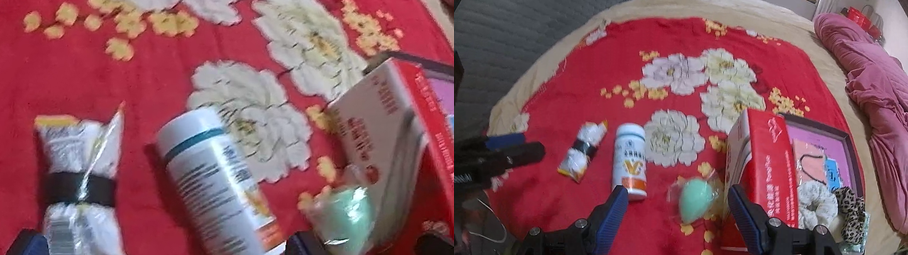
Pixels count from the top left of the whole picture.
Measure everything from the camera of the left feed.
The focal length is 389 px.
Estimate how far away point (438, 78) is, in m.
0.456
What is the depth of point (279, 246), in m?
0.227
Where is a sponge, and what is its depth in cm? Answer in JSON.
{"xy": [344, 226], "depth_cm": 26.2}
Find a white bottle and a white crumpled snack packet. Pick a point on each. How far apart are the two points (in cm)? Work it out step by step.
White bottle: at (217, 192), depth ≈ 23.5 cm
White crumpled snack packet: at (80, 196), depth ≈ 21.6 cm
Difference in the image plane ≈ 8.1 cm
Depth difference = 23.5 − 21.6 = 1.9 cm
Distance = √(difference in the image plane² + depth difference²) = √(8.1² + 1.9²) = 8.3 cm
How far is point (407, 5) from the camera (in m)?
0.540
